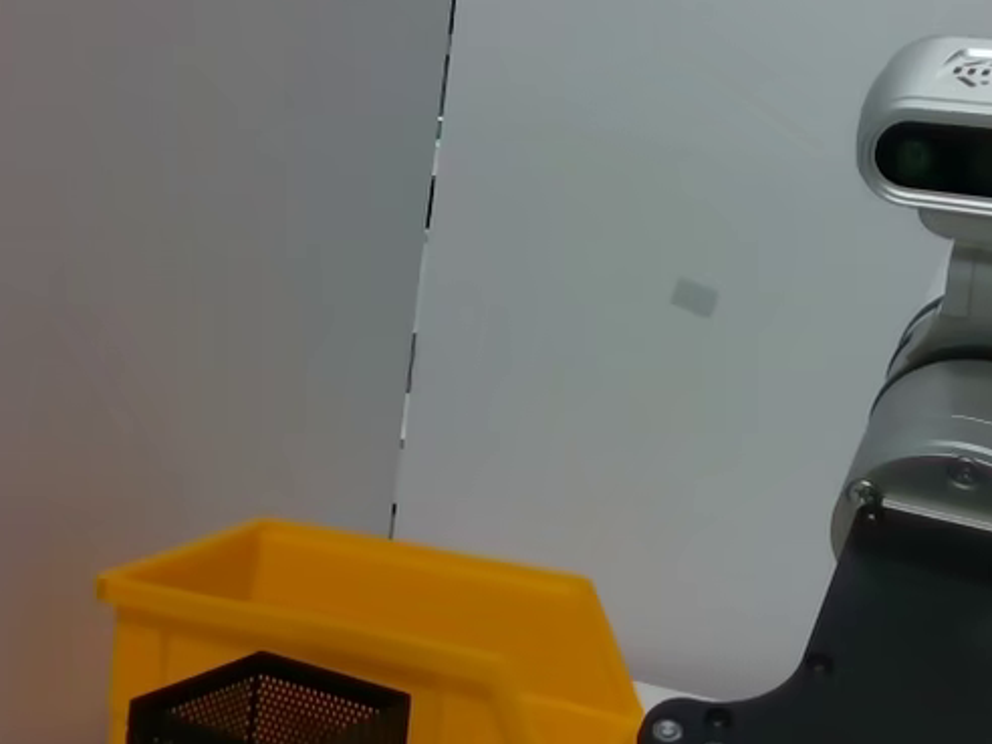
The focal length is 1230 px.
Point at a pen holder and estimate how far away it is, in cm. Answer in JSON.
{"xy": [267, 714], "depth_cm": 47.5}
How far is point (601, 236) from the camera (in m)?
0.841
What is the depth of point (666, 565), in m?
0.838
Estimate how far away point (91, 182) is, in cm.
56.5
